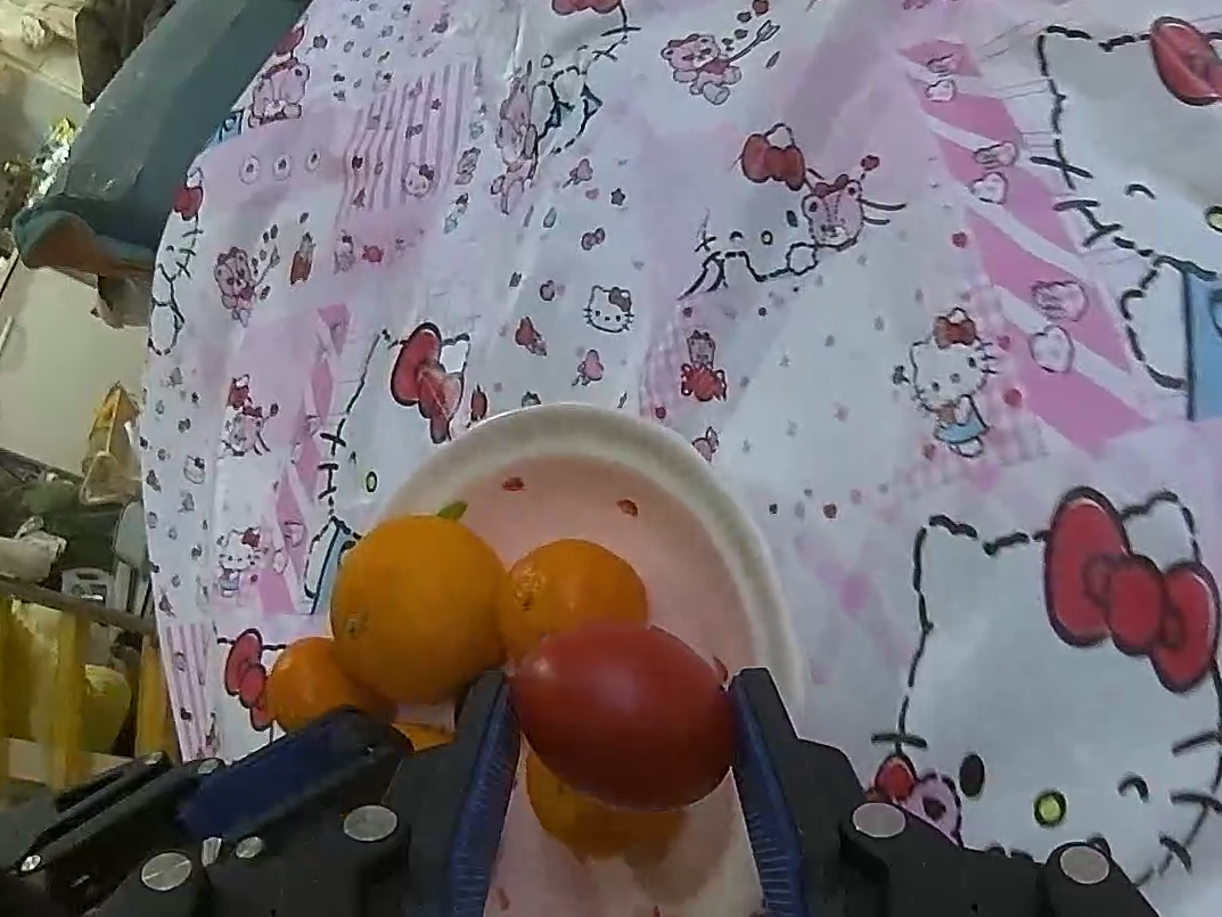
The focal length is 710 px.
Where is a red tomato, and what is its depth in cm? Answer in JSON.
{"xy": [621, 709], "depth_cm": 10.6}
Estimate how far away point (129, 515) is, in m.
1.638
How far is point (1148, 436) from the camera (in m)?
0.120
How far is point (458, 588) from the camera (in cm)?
21.0
